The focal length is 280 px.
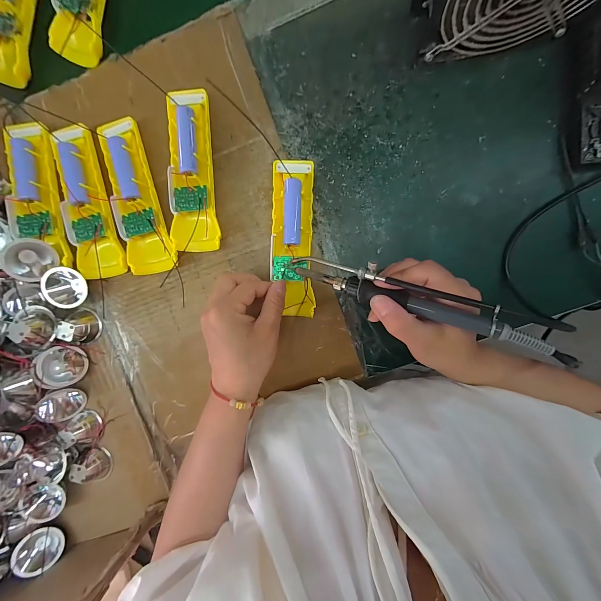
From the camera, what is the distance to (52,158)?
11.41 inches

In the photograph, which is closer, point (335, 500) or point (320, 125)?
point (335, 500)

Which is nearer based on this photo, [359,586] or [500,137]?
[359,586]

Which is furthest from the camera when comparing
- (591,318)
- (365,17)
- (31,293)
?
(591,318)

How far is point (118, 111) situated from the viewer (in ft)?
0.975

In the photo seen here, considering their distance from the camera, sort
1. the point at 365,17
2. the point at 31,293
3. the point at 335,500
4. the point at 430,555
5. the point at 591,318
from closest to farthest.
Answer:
the point at 430,555 → the point at 335,500 → the point at 365,17 → the point at 31,293 → the point at 591,318

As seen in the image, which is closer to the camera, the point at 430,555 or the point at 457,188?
the point at 430,555

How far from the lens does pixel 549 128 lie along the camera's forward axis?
0.878 feet

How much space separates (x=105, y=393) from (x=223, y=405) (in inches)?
7.32

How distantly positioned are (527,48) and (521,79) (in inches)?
0.91

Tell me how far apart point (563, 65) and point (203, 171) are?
351 millimetres

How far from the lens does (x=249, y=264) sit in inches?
12.28

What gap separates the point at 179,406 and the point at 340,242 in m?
0.270

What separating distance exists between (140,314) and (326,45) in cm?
34.8

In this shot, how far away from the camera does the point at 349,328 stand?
0.318 meters

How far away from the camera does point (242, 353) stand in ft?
0.763

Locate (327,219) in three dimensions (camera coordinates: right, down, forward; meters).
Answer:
(0.030, -0.089, 0.306)

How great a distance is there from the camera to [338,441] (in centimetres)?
21.4

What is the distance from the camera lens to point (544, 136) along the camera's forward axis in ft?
0.886

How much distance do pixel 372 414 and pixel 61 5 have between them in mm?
485

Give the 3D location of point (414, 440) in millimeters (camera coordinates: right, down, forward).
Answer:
(80, 98, 195)

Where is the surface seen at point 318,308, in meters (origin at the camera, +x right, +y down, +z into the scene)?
(0.020, 0.009, 0.316)

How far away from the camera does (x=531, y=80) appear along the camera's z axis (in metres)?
0.263
